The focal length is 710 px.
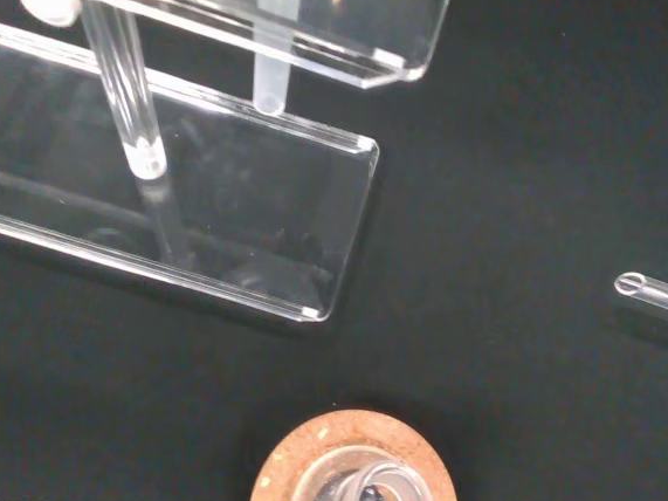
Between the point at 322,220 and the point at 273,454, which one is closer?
the point at 273,454

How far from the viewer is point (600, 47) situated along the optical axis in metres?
0.387

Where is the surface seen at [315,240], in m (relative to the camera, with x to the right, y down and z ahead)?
(-0.009, -0.005, 0.328)

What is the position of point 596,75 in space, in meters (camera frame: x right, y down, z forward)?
(0.139, -0.093, 0.380)

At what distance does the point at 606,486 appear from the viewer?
304mm

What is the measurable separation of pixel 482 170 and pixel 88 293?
192 mm

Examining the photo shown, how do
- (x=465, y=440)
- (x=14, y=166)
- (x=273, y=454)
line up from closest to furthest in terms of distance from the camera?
1. (x=273, y=454)
2. (x=465, y=440)
3. (x=14, y=166)

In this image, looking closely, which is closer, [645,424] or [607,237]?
[645,424]

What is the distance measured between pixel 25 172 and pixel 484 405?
0.747 ft

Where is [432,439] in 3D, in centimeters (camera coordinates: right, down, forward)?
(4.2, 8.0, 30.3)

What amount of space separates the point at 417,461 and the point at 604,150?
0.191 meters

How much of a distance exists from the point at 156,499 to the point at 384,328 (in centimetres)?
11.6

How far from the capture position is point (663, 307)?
335mm

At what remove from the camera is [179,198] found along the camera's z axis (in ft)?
1.076

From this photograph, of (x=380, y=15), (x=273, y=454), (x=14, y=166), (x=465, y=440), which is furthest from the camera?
(x=14, y=166)

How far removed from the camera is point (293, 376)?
1.005 feet

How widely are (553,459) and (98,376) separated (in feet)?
0.638

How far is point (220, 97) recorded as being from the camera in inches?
13.75

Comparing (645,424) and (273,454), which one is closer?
(273,454)

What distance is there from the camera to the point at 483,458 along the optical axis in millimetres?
303

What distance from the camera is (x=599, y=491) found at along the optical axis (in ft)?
0.994

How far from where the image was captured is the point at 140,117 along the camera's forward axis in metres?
0.282

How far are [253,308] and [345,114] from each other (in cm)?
11.0
